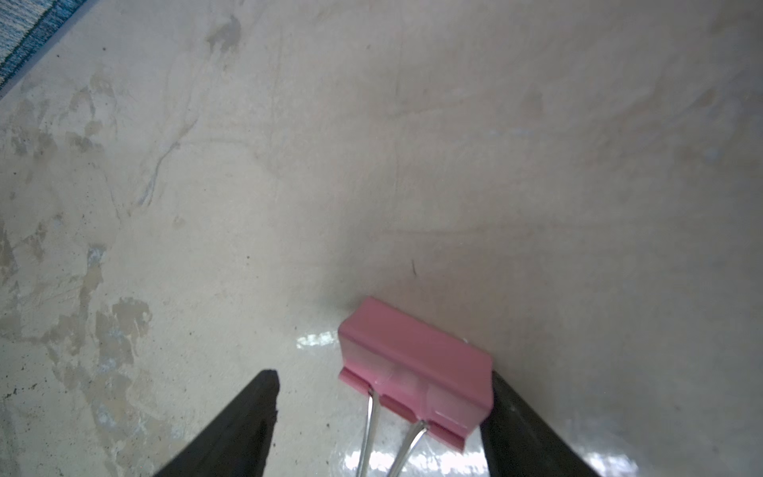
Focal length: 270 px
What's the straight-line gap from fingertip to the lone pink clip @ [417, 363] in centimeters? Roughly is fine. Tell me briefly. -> I estimate 2 cm.
